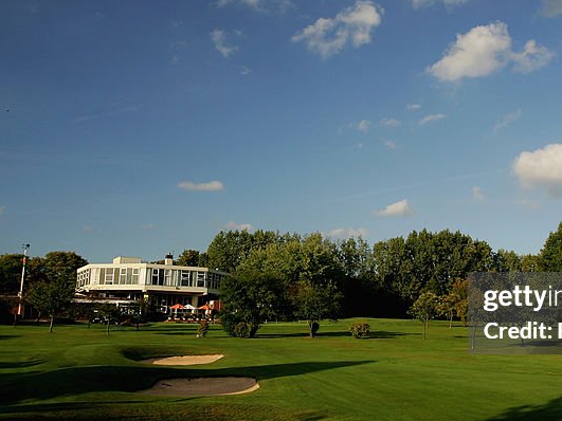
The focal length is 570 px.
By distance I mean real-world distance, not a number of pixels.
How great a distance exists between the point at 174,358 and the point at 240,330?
21220mm

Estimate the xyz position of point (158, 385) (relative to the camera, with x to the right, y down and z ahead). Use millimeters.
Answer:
(-5322, 7848, 26863)

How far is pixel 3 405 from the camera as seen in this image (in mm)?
19403

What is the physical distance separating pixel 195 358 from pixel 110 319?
133 ft

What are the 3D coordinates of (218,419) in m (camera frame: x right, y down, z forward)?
(-1.98, 7.02, 19.86)

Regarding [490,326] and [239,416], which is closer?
[239,416]

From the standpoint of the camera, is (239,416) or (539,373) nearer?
(239,416)

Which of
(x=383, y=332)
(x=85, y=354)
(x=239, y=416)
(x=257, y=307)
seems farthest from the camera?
(x=383, y=332)

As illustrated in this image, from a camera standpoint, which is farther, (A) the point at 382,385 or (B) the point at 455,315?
(B) the point at 455,315

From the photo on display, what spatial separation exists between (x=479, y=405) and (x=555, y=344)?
1762 inches

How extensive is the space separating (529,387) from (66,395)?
19.1m

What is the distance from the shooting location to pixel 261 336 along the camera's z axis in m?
62.8

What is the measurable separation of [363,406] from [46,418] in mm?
10244

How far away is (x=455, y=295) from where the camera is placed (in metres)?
64.8

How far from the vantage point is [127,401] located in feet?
70.3

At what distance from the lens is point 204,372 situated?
29.2 meters

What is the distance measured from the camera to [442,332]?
7337 cm

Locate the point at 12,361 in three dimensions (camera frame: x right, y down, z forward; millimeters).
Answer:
(-14122, 8065, 33229)

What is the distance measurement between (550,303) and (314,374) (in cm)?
4036

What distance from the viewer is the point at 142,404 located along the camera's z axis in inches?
827

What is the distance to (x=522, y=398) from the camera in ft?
72.5

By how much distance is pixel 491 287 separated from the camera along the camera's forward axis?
210 ft

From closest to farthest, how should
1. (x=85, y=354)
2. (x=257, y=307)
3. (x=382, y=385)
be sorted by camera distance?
1. (x=382, y=385)
2. (x=85, y=354)
3. (x=257, y=307)
